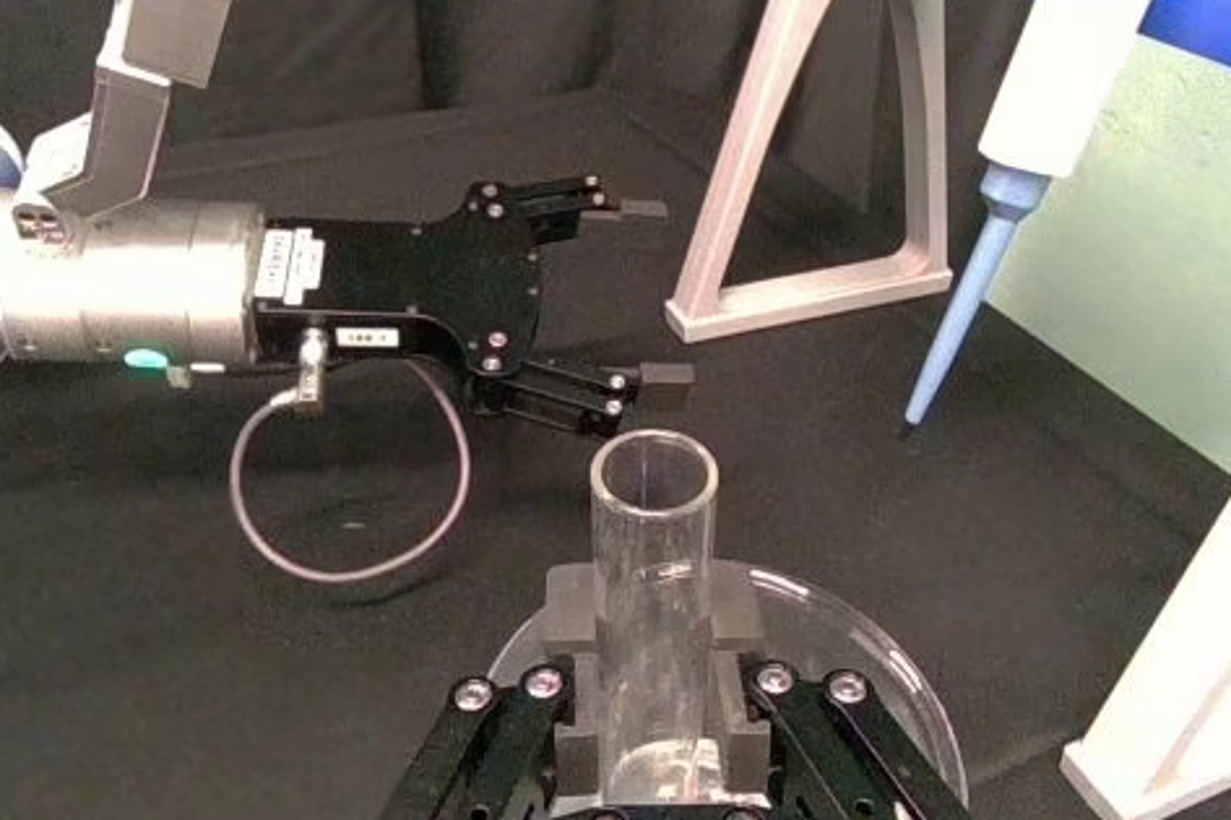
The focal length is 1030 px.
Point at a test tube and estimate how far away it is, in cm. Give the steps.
Pixel: (651, 477)
Edges: (597, 616), (709, 616)
Apparent span = 709 − 597 = 112 px
True span ≈ 1.5 cm
Depth = focal length × true span / apparent span = 1030 × 1.5 / 112 = 13.8 cm
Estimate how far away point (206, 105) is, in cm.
73.6
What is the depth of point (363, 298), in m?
0.346
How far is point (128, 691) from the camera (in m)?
0.345
